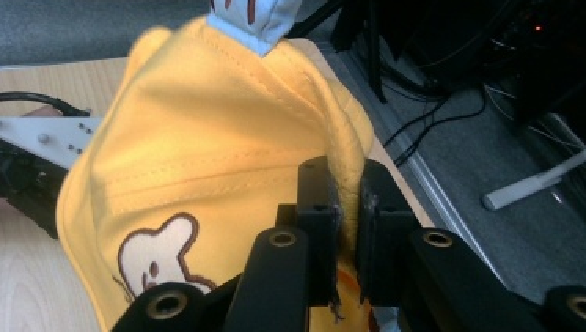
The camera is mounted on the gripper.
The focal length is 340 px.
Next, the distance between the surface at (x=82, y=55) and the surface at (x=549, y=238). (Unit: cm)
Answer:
approx 184.8 centimetres
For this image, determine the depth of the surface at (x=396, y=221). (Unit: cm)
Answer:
Roughly 7.6 centimetres.
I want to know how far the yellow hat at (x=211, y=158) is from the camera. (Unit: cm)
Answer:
About 12.0 centimetres.
